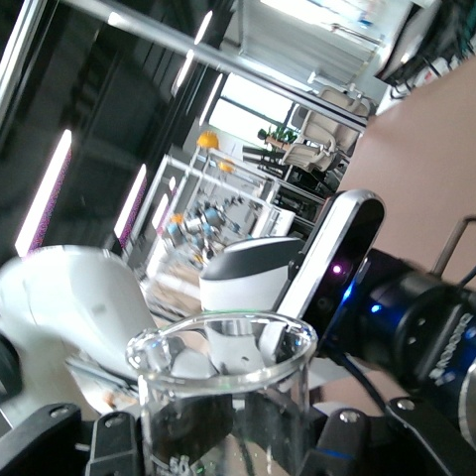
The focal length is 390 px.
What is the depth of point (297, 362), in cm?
10.3
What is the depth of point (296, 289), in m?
0.217
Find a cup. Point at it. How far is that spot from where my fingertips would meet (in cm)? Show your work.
Where the fingertips would meet: at (240, 379), depth ~ 16.4 cm
Cup: at (236, 414), depth ~ 9.5 cm
Ahead = object depth - fingertip depth = 9.5 - 16.4 = -6.9 cm
Right of the fingertips ~ 0.3 cm
Down from the fingertips ~ -1.7 cm
Straight-line distance = sqrt(ahead**2 + right**2 + down**2) = sqrt((-6.9)**2 + 0.3**2 + (-1.7)**2) = 7.1 cm
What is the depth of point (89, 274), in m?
0.470
